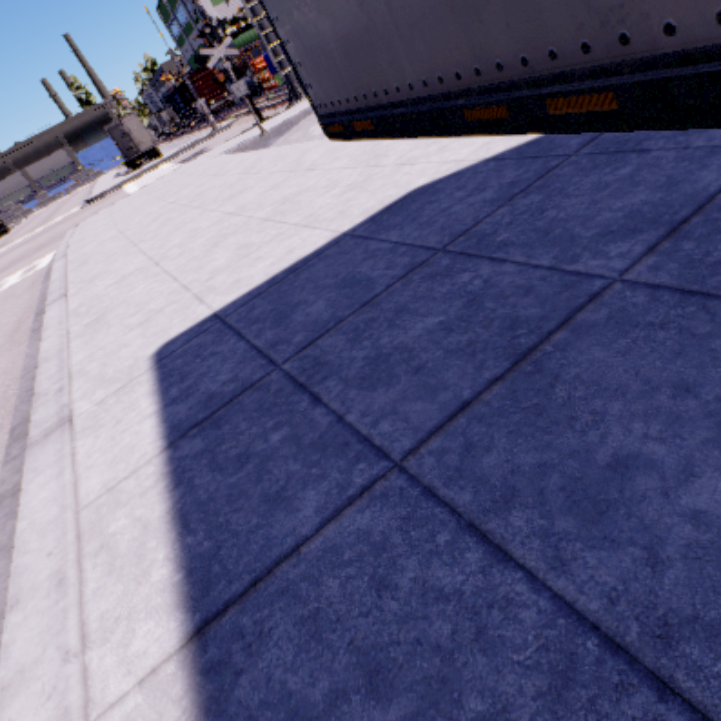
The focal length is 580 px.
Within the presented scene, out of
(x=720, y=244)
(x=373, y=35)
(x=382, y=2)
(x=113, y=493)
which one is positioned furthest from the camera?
(x=113, y=493)

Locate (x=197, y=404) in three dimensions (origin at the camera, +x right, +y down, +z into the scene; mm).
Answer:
(-946, 243, 3476)

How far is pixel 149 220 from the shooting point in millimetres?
12094

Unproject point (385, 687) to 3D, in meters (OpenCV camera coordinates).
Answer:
(0.07, 0.82, 1.52)

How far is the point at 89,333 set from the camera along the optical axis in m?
6.22

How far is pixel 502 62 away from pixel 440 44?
309 mm

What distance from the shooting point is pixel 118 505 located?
2.93m

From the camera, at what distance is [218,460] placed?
9.28 ft

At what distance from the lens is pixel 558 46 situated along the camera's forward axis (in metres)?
1.36

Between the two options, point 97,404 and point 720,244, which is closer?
point 720,244

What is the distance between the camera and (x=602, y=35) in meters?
1.23

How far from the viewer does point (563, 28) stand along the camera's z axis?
4.31 feet

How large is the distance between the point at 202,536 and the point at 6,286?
58.7ft

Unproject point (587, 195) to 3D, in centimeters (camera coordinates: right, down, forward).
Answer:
(133, -97, 327)

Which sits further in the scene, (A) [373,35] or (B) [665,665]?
(A) [373,35]

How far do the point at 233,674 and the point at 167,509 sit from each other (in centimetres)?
106

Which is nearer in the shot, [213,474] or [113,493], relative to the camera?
[213,474]

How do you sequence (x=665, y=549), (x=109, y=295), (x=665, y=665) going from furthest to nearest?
(x=109, y=295) → (x=665, y=549) → (x=665, y=665)

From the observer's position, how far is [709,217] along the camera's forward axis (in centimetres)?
249

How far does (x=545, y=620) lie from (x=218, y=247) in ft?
19.8

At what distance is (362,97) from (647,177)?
1.68 metres

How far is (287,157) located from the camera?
415 inches

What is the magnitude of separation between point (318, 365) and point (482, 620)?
181cm
